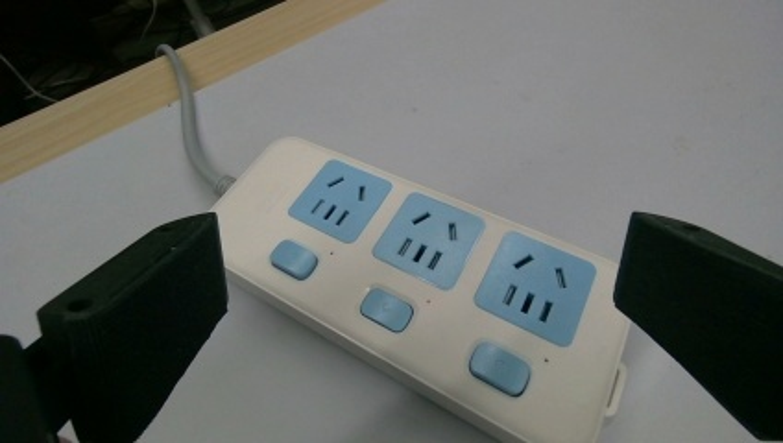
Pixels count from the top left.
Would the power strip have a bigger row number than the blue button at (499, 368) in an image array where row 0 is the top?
no
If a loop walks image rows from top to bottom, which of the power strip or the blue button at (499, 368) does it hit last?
the blue button
